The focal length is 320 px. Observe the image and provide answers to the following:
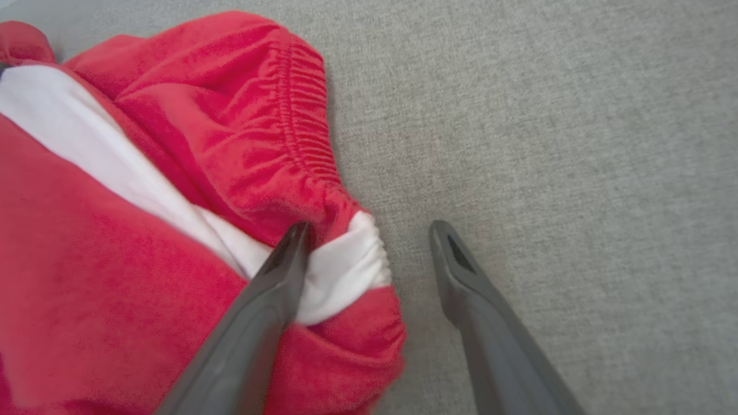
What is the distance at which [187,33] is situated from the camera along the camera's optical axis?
4.61 inches

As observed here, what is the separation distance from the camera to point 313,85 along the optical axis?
111 mm

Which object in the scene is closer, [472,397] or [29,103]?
[472,397]

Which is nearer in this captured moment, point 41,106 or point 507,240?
point 507,240

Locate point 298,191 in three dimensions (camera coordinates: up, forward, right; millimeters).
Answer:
(5, 93, -20)

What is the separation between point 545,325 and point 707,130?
77 mm

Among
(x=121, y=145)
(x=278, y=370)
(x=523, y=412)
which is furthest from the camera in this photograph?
(x=121, y=145)

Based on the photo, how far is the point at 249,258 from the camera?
97mm

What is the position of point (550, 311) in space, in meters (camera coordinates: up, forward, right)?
(-0.029, 0.087, 0.051)

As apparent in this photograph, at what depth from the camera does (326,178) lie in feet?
0.330

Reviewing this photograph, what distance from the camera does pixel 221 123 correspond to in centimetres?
10.5

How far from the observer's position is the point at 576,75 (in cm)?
10.0

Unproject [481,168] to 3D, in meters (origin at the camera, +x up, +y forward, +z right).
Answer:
(0.012, 0.099, 0.036)

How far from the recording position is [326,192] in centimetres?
9.4

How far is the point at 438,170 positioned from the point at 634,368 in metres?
0.076

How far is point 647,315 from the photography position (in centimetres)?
8.2

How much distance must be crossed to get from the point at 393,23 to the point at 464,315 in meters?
0.111

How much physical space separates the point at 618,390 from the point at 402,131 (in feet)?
0.317

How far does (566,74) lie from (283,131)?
0.311ft

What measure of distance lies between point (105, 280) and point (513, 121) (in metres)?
0.134

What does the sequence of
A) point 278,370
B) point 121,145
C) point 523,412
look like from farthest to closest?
point 121,145
point 278,370
point 523,412

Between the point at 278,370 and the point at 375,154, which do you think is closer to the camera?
the point at 278,370

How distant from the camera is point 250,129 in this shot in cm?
9.8
